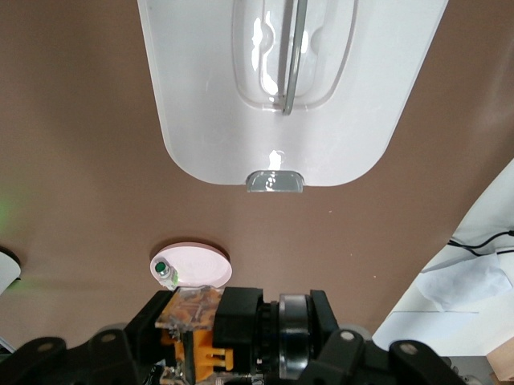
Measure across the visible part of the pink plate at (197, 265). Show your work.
True size ≈ 17.7 cm
Edge pixels: (150, 263), (230, 265)
Size in the image = √((230 − 150)² + (265 − 263)²) = 80 px
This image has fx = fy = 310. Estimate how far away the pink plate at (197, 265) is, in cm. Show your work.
Distance from the camera = focal length × true size / size in the image = 310 × 17.7 / 80 = 68.6 cm
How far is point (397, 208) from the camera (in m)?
0.620
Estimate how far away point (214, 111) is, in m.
0.292
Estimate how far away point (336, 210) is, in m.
0.617
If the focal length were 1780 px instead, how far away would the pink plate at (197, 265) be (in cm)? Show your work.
Distance from the camera = focal length × true size / size in the image = 1780 × 17.7 / 80 = 393.8 cm
